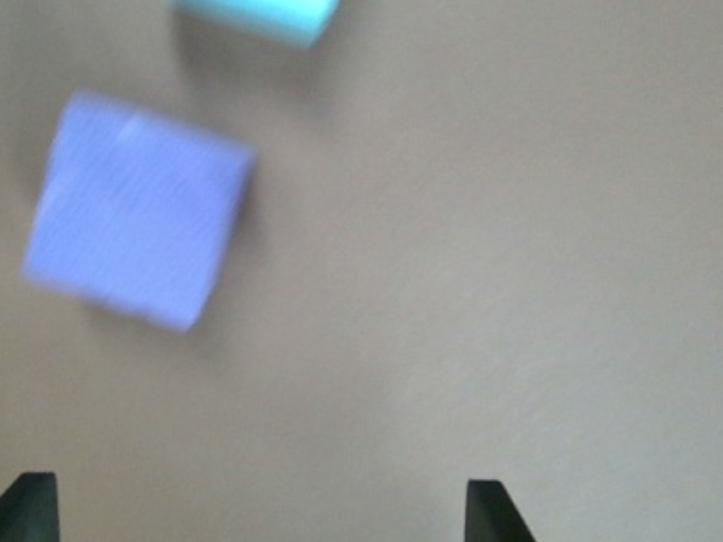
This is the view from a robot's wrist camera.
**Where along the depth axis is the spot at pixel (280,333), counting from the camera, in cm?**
28.9 centimetres

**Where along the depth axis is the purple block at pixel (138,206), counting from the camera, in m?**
0.213 metres

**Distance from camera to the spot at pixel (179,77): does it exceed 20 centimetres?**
yes

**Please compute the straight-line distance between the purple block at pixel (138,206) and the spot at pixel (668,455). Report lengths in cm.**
25.2 centimetres

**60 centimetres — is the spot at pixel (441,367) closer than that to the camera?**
yes

